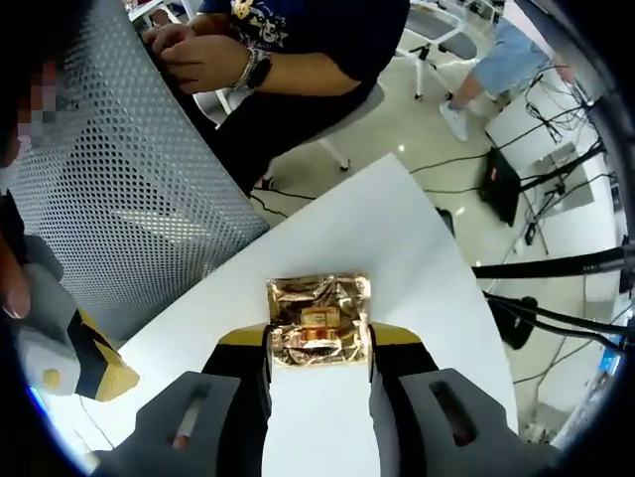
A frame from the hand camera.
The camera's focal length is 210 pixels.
### From this vantage point, how far off is the spot at [248, 231] (metres)?
0.137

### Estimate how far from the lens the spot at [203, 338] is. Use metres.
0.113

### Is the spot at [167, 94] nearer to the camera than the spot at [317, 282], or the other way round?
spot at [167, 94]

### I'm checking: the spot at [168, 126] further than 0.04m from the camera?
Yes

### From the camera, how far is the spot at [198, 369] (metres)?
0.109

### What depth would a depth sensor at the camera report for the spot at [388, 295] (metres)?
0.122

### Length of the straight line joining the spot at [203, 338] and the spot at [317, 282] (metres)?
0.088

